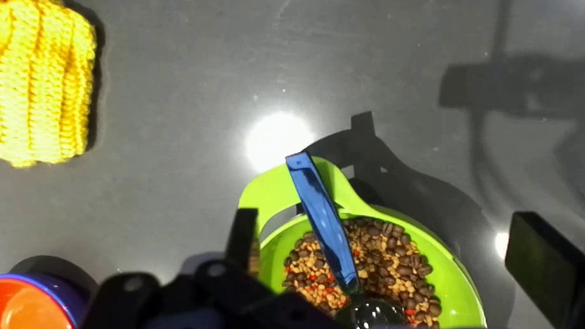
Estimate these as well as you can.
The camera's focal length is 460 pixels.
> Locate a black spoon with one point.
(327,225)
